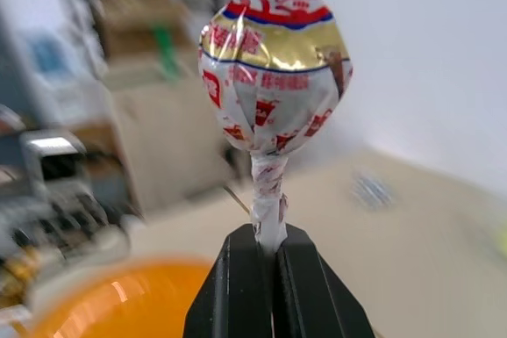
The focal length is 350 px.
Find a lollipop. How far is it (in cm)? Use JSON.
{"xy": [274, 69], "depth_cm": 6.7}
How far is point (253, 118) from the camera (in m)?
0.072
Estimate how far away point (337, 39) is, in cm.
7.3
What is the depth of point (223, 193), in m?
0.699
